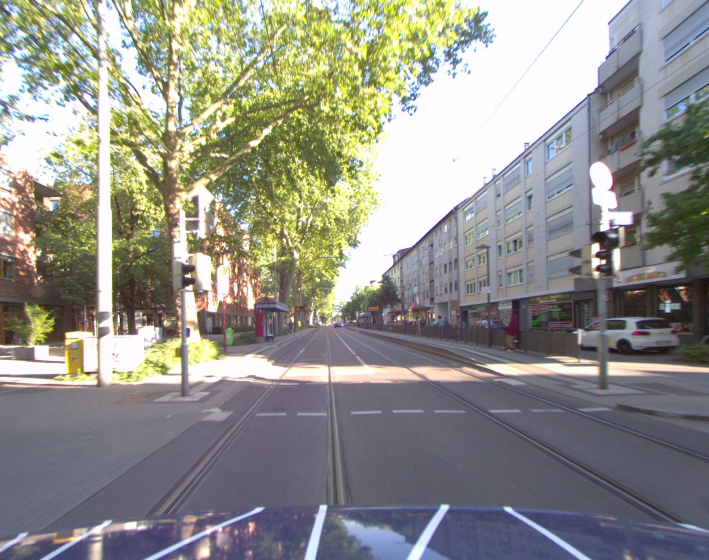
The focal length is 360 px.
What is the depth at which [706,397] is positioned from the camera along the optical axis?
7.29 meters

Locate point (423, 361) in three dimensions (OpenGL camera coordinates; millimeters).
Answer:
(2696, -3311, -14296)

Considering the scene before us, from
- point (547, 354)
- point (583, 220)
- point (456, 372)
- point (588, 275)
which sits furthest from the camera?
point (583, 220)

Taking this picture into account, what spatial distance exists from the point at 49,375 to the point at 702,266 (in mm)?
22769

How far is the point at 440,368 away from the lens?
1239 cm

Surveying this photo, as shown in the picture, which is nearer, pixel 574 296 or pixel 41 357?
pixel 41 357

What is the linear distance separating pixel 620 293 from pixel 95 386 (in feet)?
82.5

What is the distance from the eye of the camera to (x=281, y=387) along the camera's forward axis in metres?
8.93

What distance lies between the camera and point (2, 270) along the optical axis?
2265 cm

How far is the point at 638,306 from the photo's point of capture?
74.2ft

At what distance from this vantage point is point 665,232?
1203cm

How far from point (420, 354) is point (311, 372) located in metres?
6.89

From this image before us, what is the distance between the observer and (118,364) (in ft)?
30.7

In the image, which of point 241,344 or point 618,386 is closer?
point 618,386

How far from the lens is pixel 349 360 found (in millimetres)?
14888

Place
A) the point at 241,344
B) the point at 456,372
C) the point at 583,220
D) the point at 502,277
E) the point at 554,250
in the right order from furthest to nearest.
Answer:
the point at 502,277
the point at 554,250
the point at 583,220
the point at 241,344
the point at 456,372

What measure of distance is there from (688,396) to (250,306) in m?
72.8

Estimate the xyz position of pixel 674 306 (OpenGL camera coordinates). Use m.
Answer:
(18.71, -1.75, -22.86)

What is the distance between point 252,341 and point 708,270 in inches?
840

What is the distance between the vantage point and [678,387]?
8.26 metres

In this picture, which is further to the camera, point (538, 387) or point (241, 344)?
point (241, 344)

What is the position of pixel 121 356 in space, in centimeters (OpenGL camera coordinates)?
(-656, -213, -936)

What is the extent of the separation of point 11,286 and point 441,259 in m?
46.8
